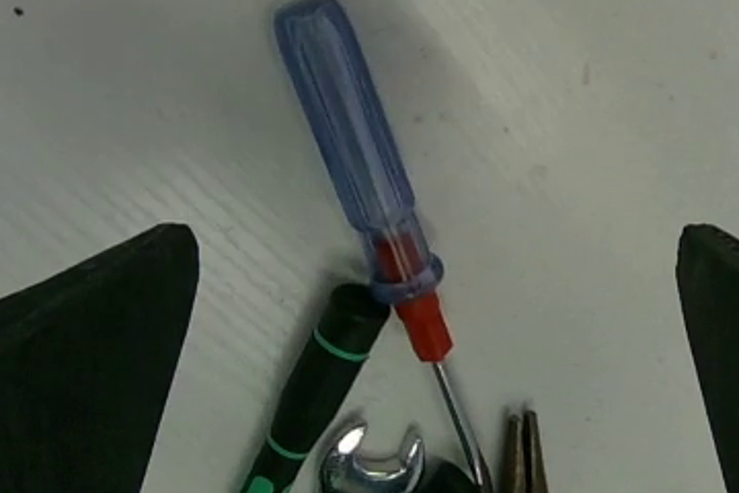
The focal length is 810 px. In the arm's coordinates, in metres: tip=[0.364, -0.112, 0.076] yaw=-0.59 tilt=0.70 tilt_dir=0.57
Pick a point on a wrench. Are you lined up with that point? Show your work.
Wrench: pixel (362, 485)
Where the gripper would land if lowered straight down: (369, 161)
Offset right in the image ≈ -0.004 m
Offset up in the image ≈ -0.106 m
Image right, in the arm's axes = (cos(yaw), sin(yaw)) = (cos(-0.59), sin(-0.59)) = (0.831, -0.556)
Image up, in the arm's axes = (-sin(yaw), cos(yaw)) = (0.556, 0.831)
Move = offset right × image right + offset up × image up = -0.004 × (0.831, -0.556) + (-0.106) × (0.556, 0.831) = (-0.062, -0.086) m
New position = tip + move = (0.364, -0.112) + (-0.062, -0.086) = (0.302, -0.198) m
Distance to move = √((-0.062)² + (-0.086)²) = 0.106 m
Lined up (within 0.02 m)? 0.106 ≥ 0.02, so no
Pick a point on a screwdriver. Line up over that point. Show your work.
Screwdriver: pixel (317, 33)
Where the gripper would land if lowered straight down: (369, 161)
Offset right in the image ≈ -0.011 m
Offset up in the image ≈ 0.032 m
Image right, in the arm's axes = (cos(yaw), sin(yaw)) = (cos(-0.59), sin(-0.59)) = (0.831, -0.556)
Image up, in the arm's axes = (-sin(yaw), cos(yaw)) = (0.556, 0.831)
Move = offset right × image right + offset up × image up = -0.011 × (0.831, -0.556) + 0.032 × (0.556, 0.831) = (0.009, 0.033) m
New position = tip + move = (0.364, -0.112) + (0.009, 0.033) = (0.373, -0.079) m
Distance to move = √(0.009² + 0.033²) = 0.034 m
Lined up before the move (within 0.02 m)? 0.034 ≥ 0.02, so no
